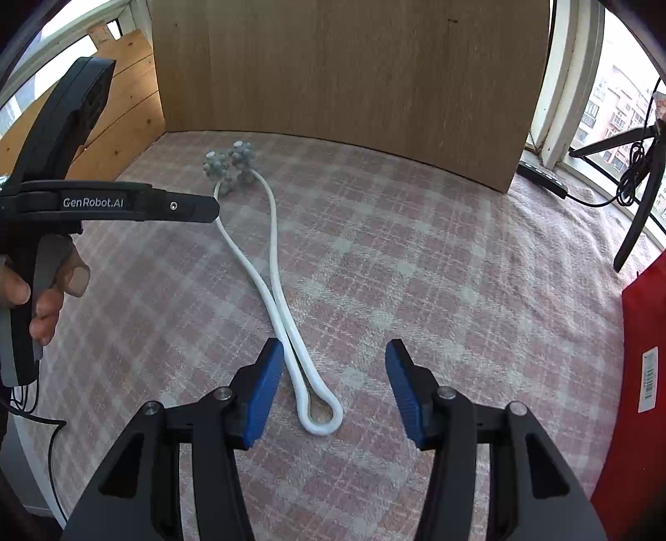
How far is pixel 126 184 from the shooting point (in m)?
0.087

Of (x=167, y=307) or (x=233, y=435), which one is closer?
(x=233, y=435)

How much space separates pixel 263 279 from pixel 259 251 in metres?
0.025

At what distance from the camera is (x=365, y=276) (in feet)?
0.553

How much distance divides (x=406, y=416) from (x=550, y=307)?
0.154 m

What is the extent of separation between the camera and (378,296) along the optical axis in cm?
16.1

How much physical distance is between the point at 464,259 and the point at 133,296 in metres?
0.275

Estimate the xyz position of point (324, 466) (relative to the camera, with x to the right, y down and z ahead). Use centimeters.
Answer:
(-0.5, 10.3, 11.2)

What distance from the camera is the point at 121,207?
8.8 centimetres

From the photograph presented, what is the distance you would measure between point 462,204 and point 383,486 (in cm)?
21.6

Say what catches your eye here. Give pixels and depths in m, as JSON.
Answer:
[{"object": "white looped massager", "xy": [275, 258], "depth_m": 0.179}]

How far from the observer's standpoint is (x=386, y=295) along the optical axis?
161 mm

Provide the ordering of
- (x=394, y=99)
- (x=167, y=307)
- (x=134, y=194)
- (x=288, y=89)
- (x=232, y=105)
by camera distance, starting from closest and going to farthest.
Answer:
(x=134, y=194), (x=167, y=307), (x=394, y=99), (x=288, y=89), (x=232, y=105)

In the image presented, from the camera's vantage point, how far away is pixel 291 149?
0.254 metres

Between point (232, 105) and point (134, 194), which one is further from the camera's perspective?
point (232, 105)

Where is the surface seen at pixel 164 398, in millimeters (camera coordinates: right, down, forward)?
(-117, 84, 133)

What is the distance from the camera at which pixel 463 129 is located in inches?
7.10

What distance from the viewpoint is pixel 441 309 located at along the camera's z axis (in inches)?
5.99
